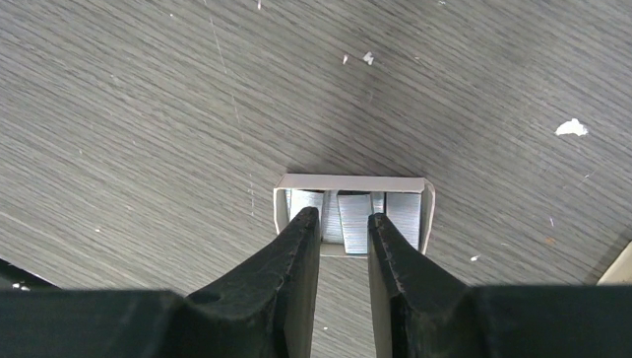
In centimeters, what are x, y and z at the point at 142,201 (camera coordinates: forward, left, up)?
(19.3, 7.6, -1.0)

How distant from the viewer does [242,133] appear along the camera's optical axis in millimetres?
169

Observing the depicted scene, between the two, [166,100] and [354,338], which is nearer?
[166,100]

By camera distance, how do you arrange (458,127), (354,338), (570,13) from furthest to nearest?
1. (354,338)
2. (458,127)
3. (570,13)

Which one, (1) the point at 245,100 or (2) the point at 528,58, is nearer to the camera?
(2) the point at 528,58

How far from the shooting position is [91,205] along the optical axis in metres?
0.200

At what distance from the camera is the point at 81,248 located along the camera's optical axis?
21.2 centimetres

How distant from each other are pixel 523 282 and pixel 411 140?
0.256 feet

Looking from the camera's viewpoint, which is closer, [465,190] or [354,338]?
[465,190]

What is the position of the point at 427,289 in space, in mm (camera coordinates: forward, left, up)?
(78, -21, -21)

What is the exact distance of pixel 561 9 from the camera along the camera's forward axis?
127 mm

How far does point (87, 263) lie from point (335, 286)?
0.402 feet

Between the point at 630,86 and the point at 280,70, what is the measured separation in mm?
120

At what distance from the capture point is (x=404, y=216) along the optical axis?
6.20 inches

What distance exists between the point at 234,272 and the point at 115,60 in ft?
0.376

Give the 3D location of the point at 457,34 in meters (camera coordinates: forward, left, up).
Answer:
(0.137, -0.047, 0.048)

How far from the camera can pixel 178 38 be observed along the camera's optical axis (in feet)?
0.518

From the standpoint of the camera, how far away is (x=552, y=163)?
0.148m

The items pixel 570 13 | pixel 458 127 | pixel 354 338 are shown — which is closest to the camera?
pixel 570 13

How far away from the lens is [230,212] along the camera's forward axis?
186 millimetres

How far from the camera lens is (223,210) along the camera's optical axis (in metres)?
0.186

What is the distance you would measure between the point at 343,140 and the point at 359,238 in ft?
0.124

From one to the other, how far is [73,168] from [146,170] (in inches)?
1.36
